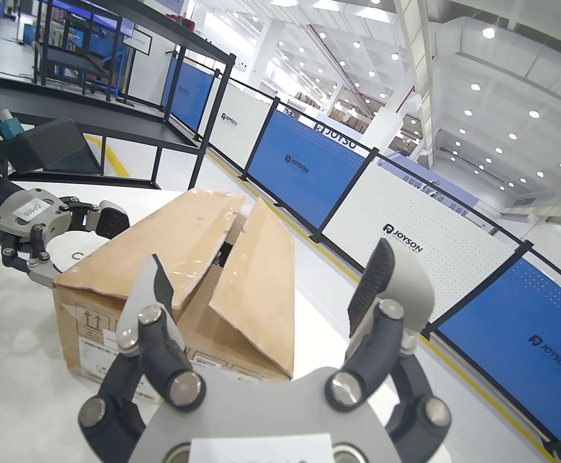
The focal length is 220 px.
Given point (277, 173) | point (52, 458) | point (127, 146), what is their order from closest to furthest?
point (52, 458)
point (127, 146)
point (277, 173)

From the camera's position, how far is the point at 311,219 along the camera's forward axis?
2.706 meters

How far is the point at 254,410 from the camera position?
5.3 cm

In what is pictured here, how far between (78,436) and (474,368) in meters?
2.724

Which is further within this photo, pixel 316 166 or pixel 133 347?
pixel 316 166

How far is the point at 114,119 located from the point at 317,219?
7.213 ft

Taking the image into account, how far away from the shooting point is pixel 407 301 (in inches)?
3.23

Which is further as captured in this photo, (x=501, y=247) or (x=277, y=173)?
(x=277, y=173)

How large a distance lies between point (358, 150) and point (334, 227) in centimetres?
90.8

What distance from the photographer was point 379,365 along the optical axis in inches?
2.51

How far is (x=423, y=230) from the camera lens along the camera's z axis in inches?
79.71

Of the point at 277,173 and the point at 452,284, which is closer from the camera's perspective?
the point at 452,284

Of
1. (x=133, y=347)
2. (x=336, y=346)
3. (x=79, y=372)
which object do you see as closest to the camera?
(x=133, y=347)

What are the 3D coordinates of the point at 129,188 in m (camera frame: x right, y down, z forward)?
(-0.452, -0.122, 0.623)

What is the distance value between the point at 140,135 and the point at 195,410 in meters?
0.882

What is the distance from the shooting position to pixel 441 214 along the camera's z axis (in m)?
1.926

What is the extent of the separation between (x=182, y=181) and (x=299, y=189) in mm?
1375

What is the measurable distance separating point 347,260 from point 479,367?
1477 mm

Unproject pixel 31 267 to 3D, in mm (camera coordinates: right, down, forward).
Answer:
(-248, 35, 195)

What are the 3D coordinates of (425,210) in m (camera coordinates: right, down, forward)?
(1.329, -0.175, 2.002)

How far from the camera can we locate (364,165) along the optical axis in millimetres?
2279

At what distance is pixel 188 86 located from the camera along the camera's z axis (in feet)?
11.498

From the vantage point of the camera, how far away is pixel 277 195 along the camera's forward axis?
2.989 meters
